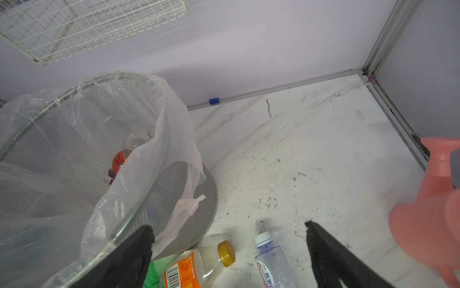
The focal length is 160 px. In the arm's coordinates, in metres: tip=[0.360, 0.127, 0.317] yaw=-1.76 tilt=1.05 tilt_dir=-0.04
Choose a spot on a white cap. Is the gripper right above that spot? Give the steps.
White cap: at (262, 239)
Where the gripper would land: (261, 243)
Offset right in the image ≈ 0.002 m
Offset up in the image ≈ 0.006 m
Image right, in the arm's axes = (cos(yaw), sin(yaw)) = (cos(-1.76), sin(-1.76)) = (-0.188, -0.982)
Image up, in the arm's axes = (-sin(yaw), cos(yaw)) = (0.982, -0.188)
Move = offset right × image right + offset up × image up = 0.002 × (-0.188, -0.982) + 0.006 × (0.982, -0.188) = (0.006, -0.003) m
New position = tip + move = (0.360, 0.127) + (0.006, -0.003) = (0.366, 0.124) m
Distance to move = √(0.006² + (-0.003)²) = 0.007 m
Lined up (within 0.02 m)? 0.007 < 0.02, so yes
